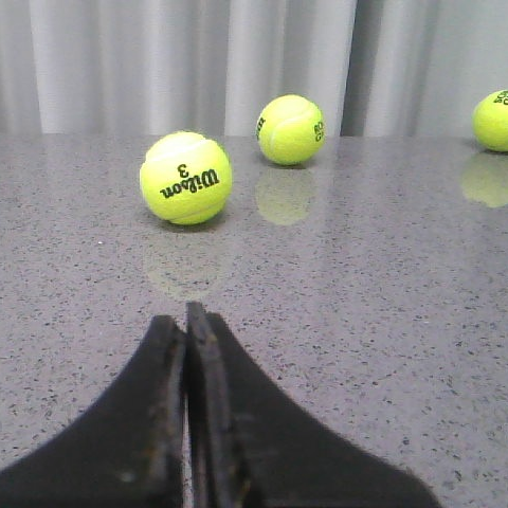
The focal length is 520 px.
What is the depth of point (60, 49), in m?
0.590
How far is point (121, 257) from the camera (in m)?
0.333
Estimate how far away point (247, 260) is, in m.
0.331
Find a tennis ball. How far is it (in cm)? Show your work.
Location: (290, 126)
Opposite edges: (285, 95), (294, 163)
Apparent span = √((294 − 285)² + (163 − 95)²) = 69 px
Actual span ≈ 6.3 cm
Distance = focal length × actual span ÷ apparent span = 520 × 6.3 ÷ 69 = 47.5 cm
